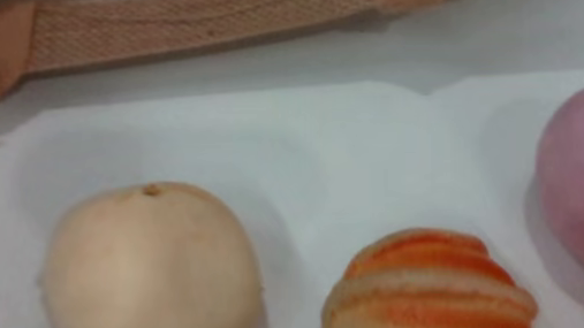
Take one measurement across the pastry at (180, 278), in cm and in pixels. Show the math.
Physical size: about 6.1 cm
Endpoints: (50, 322), (255, 254)
Size in the image = sqrt((255 - 50)^2 + (322 - 254)^2) = 216 px
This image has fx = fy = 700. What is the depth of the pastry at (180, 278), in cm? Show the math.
Distance = focal length * physical size / size in the image = 700 * 6.1 / 216 = 19.8 cm
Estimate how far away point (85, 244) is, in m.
0.20
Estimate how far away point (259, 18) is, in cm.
26.5
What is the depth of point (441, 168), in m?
0.26
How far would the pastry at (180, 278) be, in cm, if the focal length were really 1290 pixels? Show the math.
Distance = focal length * physical size / size in the image = 1290 * 6.1 / 216 = 36.4 cm
